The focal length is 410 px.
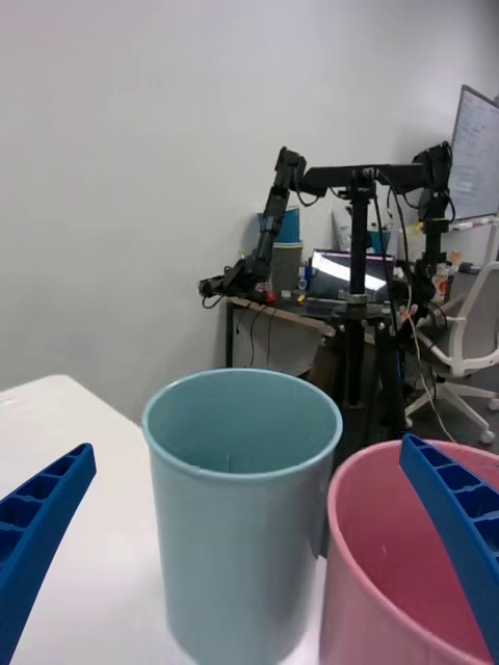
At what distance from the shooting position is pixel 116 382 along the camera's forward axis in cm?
163.4

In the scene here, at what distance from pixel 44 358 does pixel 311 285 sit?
113.7cm

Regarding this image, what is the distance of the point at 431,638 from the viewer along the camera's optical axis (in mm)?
176

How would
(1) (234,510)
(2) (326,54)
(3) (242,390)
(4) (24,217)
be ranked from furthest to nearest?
(2) (326,54) > (4) (24,217) > (3) (242,390) > (1) (234,510)

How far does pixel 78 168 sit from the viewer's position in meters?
1.306

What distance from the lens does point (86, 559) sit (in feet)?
1.489

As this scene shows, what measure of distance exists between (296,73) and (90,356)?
1.600 m

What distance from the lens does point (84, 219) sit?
1.364 meters

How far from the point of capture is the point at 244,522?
28.5cm

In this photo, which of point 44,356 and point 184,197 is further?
point 184,197

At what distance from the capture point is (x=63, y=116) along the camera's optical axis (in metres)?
1.233

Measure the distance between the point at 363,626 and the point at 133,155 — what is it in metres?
1.524

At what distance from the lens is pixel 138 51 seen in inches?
53.16

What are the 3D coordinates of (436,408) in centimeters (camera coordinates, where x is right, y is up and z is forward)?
(111.4, -42.7, 237.2)

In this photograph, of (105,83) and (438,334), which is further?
(438,334)

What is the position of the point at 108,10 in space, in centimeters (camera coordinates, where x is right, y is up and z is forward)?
(-42.4, 101.0, 125.2)

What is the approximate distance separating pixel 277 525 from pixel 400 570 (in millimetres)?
121

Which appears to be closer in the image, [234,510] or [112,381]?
[234,510]

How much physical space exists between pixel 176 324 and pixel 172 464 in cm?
151.9

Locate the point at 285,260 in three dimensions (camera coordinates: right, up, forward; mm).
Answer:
(184, 346, 1875)

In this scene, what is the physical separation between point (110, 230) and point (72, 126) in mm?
339

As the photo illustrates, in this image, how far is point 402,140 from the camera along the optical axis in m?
2.819

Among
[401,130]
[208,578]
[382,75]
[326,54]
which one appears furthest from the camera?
[401,130]
